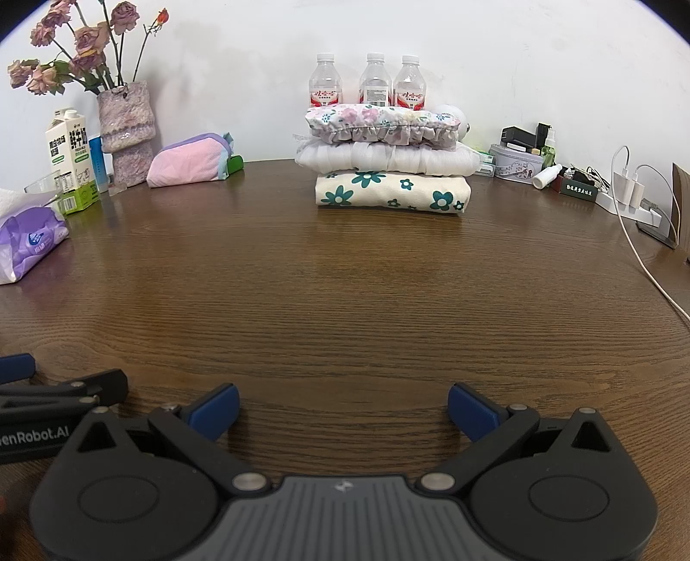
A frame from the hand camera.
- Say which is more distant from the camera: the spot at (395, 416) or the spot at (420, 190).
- The spot at (420, 190).
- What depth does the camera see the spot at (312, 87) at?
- 507 millimeters.
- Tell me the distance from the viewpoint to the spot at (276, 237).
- 306 millimeters.
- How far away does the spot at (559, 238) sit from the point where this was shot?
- 326 millimeters.
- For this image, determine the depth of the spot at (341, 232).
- 312 millimeters.
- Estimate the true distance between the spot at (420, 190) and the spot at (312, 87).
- 372 millimeters.
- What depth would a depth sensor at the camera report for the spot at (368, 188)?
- 342 millimeters.
